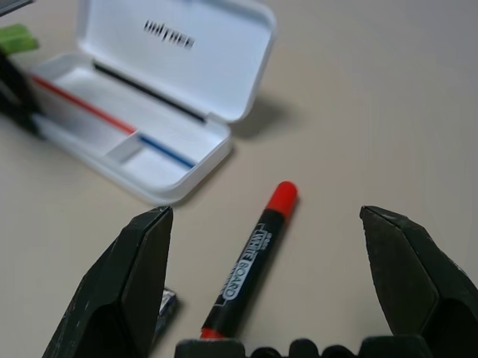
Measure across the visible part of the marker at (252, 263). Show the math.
Real size: about 1.6 cm
Opposite edges: (240, 257), (263, 269)
Size in the image = sqrt((263 - 240)^2 + (269 - 257)^2) = 26 px
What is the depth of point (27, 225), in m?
0.214
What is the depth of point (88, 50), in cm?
33.4
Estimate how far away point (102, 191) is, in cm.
23.7
